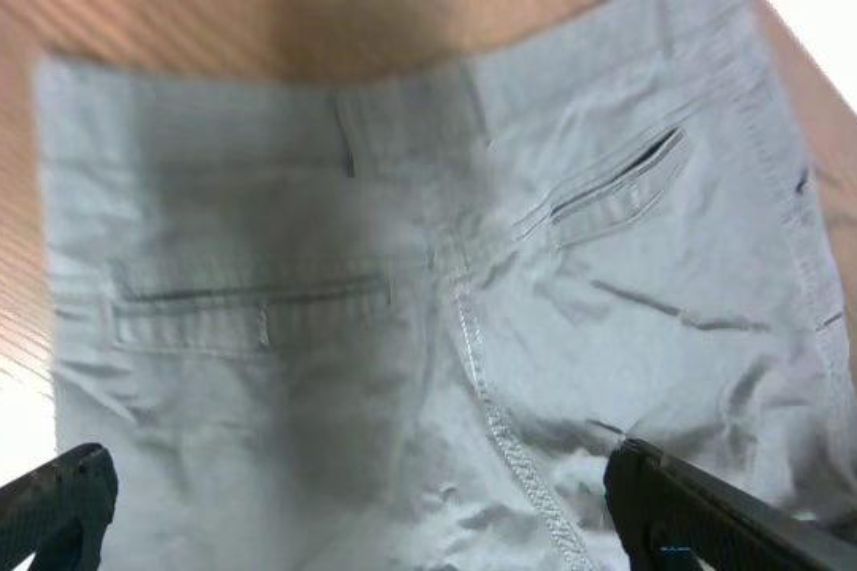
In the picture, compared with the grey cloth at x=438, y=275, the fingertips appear lower.
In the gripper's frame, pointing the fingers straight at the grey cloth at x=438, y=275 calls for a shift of 1.7 inches to the right and 1.9 inches down.
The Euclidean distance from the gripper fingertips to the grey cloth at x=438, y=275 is 7.9 inches.
